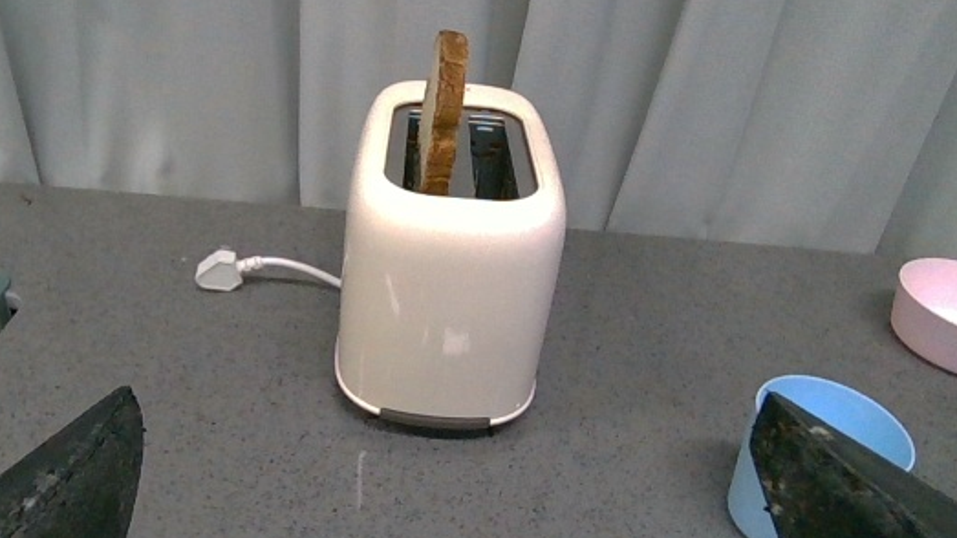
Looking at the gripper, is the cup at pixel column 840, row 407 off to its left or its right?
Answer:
right
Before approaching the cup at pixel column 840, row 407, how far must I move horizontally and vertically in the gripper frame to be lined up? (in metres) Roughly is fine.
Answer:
right 0.26 / down 0.21
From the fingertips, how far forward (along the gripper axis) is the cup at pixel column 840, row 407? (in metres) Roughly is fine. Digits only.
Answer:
0.25
